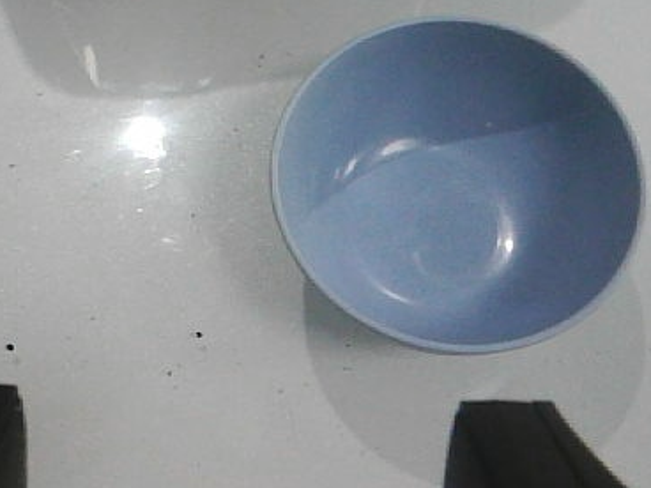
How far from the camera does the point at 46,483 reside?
0.330 meters

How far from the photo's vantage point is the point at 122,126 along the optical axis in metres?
0.387

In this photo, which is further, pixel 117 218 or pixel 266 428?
pixel 117 218

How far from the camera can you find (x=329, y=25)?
16.14 inches

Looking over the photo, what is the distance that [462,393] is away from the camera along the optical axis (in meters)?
0.351

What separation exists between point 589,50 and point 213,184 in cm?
18.2

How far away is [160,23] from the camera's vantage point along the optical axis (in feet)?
1.338

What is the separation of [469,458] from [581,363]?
0.270 meters

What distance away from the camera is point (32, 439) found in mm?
335

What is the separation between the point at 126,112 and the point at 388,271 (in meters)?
0.139

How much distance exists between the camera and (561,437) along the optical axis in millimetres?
104

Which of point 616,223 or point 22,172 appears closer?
point 616,223

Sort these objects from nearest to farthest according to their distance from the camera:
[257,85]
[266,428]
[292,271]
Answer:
[266,428]
[292,271]
[257,85]

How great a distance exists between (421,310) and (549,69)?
10.7cm

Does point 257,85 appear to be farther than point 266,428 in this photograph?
Yes

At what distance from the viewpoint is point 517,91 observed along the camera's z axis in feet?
1.179

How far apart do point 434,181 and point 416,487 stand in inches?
4.99

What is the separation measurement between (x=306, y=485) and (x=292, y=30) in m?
0.207

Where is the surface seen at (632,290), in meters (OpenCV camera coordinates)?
(0.124, 0.019, 0.369)

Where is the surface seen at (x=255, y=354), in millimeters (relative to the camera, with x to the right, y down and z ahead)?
(-28, 45, 352)

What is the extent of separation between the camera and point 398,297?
1.195 feet

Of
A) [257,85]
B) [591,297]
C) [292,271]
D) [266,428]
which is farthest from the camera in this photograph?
[257,85]

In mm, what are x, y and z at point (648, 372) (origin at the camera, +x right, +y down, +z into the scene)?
(126, 51, 356)
